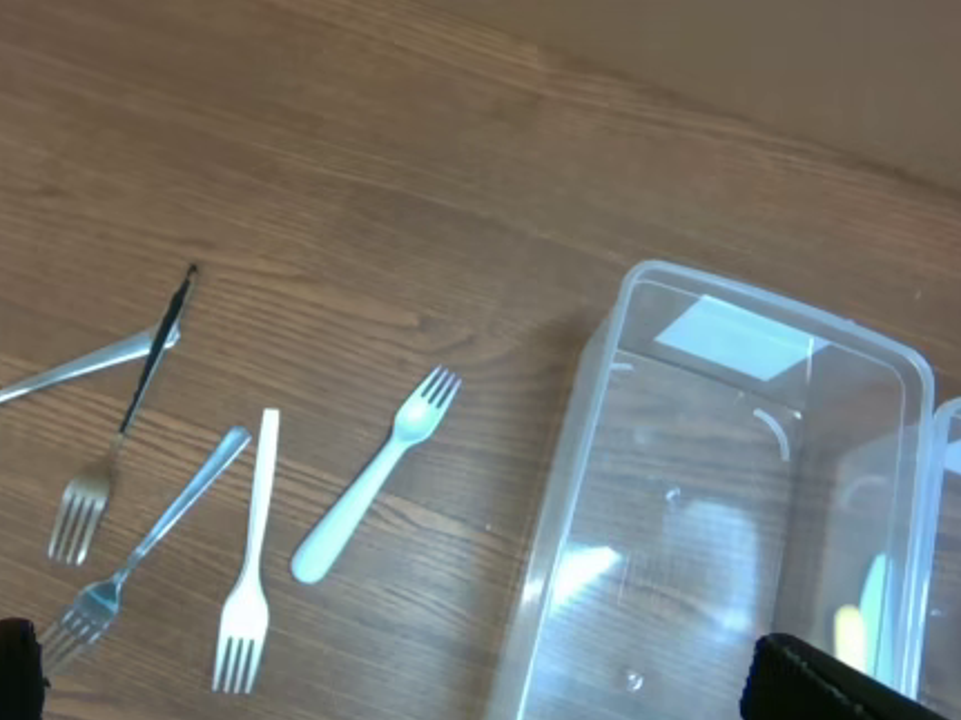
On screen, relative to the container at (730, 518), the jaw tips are lower.
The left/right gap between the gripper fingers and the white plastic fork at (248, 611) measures 8.7 cm to the left.
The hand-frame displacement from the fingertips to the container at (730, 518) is 21.8 cm to the right, 20.5 cm down and 32.0 cm forward.
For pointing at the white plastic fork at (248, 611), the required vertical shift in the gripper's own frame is down.
